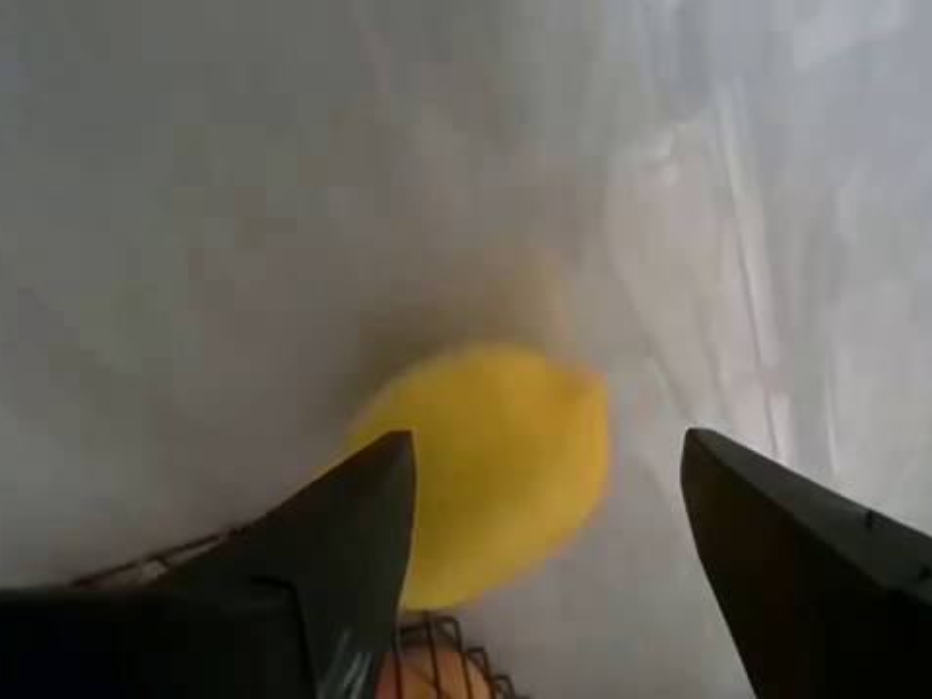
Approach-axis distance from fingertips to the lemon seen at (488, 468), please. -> It's 15 mm.
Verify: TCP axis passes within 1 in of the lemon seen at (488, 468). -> Yes
